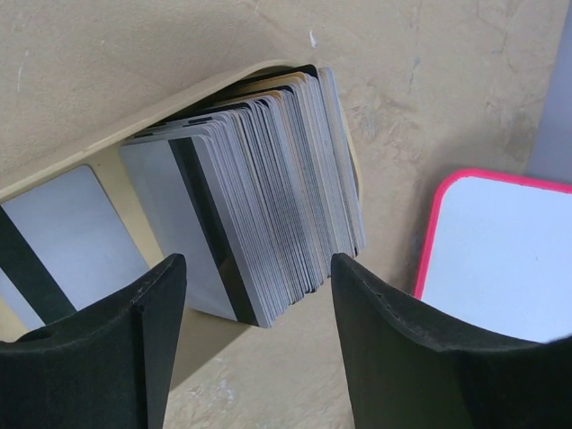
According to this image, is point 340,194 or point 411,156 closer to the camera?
point 340,194

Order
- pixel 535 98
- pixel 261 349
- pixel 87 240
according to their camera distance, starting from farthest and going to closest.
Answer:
pixel 535 98 > pixel 261 349 > pixel 87 240

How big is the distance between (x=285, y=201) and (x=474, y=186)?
185mm

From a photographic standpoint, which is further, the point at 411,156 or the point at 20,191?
the point at 411,156

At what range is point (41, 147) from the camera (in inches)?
5.84

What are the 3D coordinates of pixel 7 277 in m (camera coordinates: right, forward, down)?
(-0.112, 0.149, 0.025)

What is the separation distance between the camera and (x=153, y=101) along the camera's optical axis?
0.17 metres

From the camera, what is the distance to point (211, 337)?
21.3 cm

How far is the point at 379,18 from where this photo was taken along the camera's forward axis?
24.2cm

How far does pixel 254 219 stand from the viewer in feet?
0.49

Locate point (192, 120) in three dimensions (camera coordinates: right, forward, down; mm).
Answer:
(-35, 143, -35)

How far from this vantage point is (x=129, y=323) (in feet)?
0.27

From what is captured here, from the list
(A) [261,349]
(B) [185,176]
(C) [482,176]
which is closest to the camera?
(B) [185,176]

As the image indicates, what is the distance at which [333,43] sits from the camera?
0.23m

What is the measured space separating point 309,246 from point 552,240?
8.26 inches

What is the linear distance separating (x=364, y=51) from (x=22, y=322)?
0.23 m

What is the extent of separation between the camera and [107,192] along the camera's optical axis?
16.6cm

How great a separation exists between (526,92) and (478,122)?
7.9 cm

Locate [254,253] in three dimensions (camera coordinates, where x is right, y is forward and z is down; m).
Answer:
(-0.012, 0.152, 0.015)

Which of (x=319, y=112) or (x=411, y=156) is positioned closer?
(x=319, y=112)

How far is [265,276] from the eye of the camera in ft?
0.51

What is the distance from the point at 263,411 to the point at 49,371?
22.5 cm
